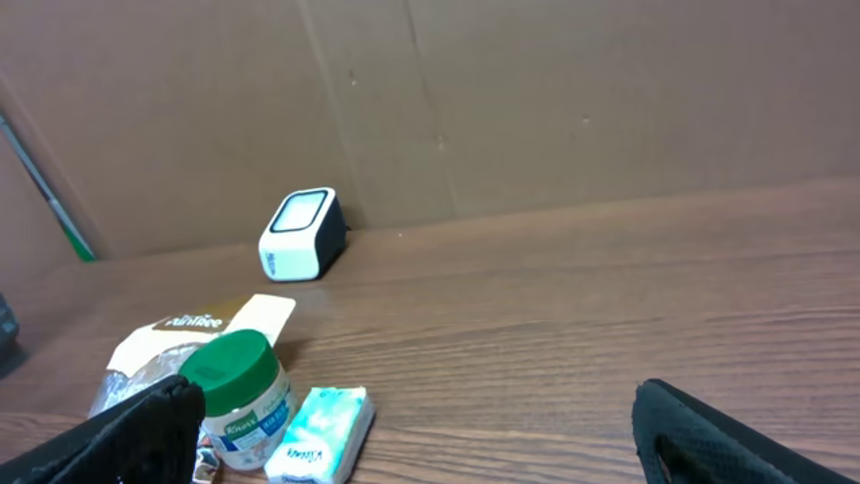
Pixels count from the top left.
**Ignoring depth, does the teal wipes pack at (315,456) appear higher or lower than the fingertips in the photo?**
Lower.

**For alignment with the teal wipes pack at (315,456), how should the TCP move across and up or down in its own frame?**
2.9 inches to the left and 7.0 inches down.

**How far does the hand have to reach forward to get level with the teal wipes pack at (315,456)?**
Around 5.1 inches.

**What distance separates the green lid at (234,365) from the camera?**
Around 12.0 inches.

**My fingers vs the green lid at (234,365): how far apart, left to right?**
5.3 inches to the left.

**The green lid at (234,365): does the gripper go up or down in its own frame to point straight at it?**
Down.

